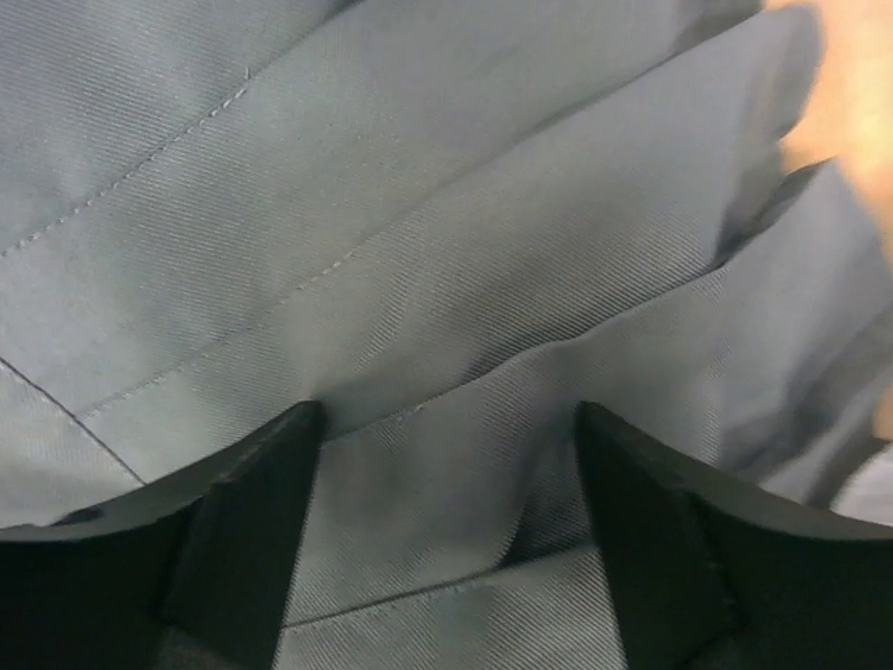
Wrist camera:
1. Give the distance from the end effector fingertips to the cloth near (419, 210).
5.5cm
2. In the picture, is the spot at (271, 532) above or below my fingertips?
below
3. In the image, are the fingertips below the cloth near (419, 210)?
yes
